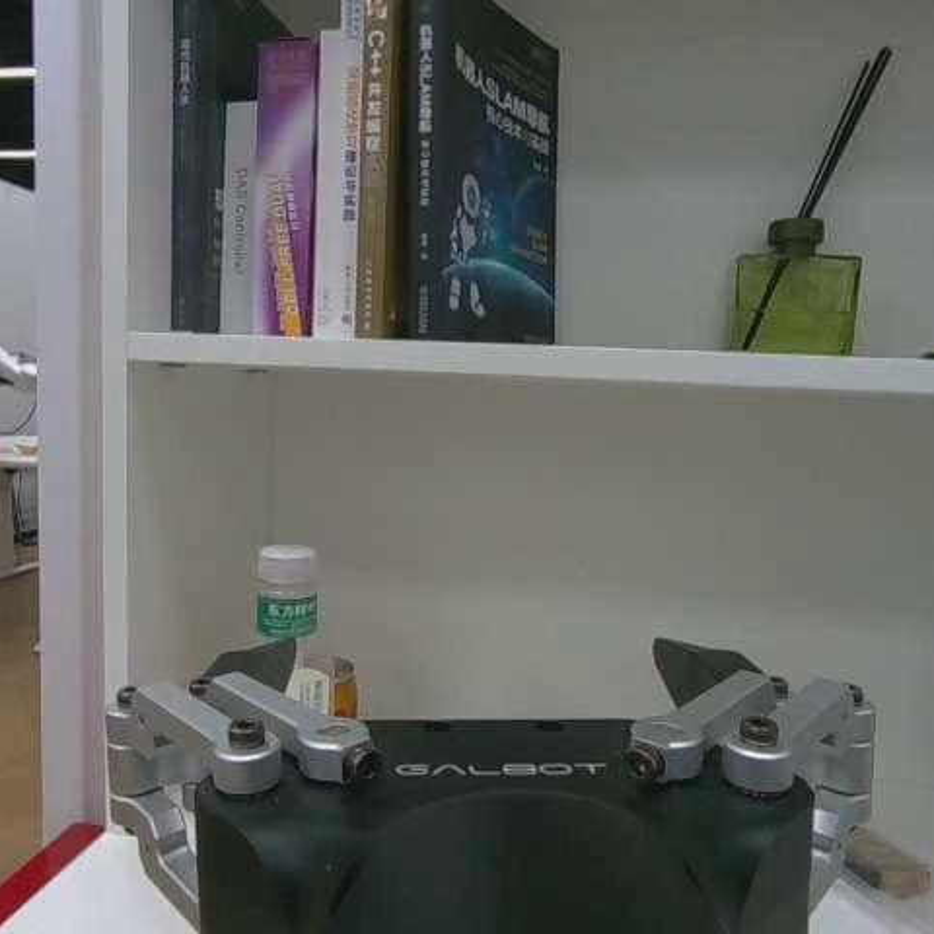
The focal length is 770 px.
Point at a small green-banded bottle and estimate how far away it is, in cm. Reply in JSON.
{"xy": [808, 316], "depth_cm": 59.1}
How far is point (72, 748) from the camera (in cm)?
80.9
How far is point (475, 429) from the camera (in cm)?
68.8
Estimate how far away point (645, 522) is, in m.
0.67
